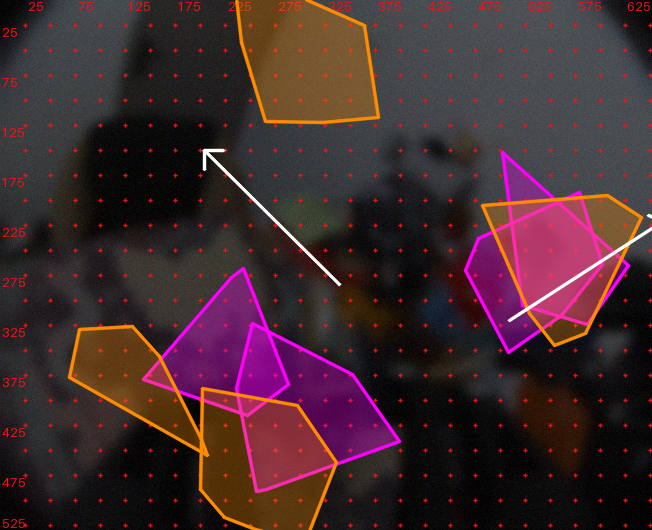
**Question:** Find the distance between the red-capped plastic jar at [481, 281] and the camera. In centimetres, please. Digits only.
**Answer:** 25.3

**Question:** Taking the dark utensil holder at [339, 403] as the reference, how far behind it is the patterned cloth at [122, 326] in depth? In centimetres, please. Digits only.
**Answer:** 4.4

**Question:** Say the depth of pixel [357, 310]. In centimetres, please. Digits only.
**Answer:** 47.1

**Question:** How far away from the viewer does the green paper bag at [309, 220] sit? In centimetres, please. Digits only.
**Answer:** 58.6

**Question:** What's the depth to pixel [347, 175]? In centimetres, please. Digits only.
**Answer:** 96.5

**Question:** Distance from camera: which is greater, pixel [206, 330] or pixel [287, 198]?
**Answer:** pixel [287, 198]

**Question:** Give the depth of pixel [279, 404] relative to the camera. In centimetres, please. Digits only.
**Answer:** 6.5

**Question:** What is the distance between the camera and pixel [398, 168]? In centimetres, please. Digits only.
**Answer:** 63.8

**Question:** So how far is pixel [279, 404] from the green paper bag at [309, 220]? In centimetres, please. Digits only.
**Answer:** 54.0

